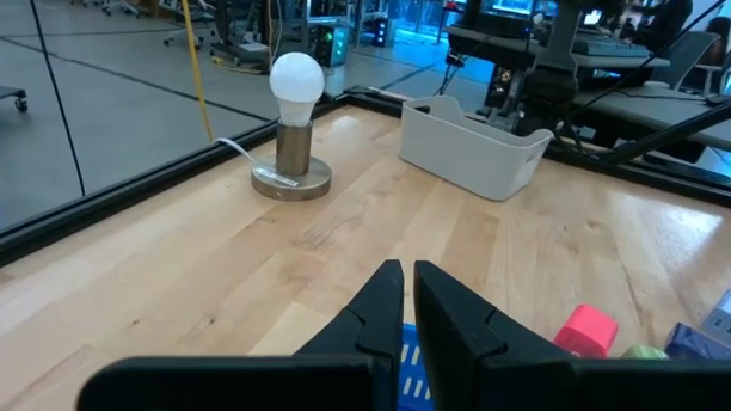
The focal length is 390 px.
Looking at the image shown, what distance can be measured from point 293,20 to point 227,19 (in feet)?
2.486

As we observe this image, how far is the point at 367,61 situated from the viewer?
17.018 feet

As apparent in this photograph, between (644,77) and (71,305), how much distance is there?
1513 mm

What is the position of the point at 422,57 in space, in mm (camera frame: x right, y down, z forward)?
(748, -1938, 5061)

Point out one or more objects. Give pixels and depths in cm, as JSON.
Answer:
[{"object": "white bulb", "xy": [296, 80], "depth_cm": 40.4}]

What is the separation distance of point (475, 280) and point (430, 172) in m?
0.234

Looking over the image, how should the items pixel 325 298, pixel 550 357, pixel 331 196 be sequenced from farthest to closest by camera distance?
1. pixel 331 196
2. pixel 325 298
3. pixel 550 357

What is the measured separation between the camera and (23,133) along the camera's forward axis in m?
2.242

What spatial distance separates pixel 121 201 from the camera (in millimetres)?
387

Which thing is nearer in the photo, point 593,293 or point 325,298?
point 325,298

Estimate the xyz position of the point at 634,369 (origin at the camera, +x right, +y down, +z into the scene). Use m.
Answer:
(0.025, 0.015, 0.035)

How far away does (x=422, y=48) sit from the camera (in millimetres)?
5105

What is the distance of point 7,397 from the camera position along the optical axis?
0.221 meters

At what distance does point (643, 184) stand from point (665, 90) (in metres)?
0.766

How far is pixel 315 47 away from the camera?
15.710 feet

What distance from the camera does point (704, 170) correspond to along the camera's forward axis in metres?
0.736

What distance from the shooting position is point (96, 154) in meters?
2.164

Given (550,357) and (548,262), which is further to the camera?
(548,262)
